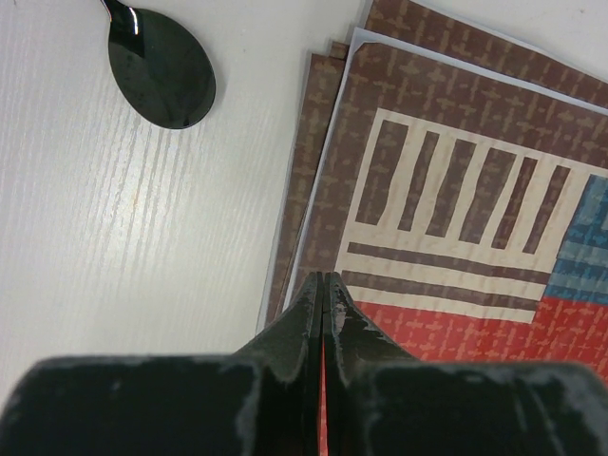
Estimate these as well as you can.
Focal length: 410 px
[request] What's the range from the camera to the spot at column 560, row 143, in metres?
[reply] The depth is 0.218 m.
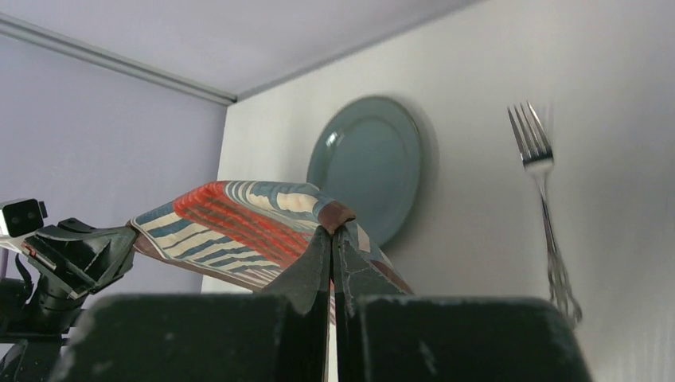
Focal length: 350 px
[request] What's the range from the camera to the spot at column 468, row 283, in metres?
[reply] The depth is 0.356 m.
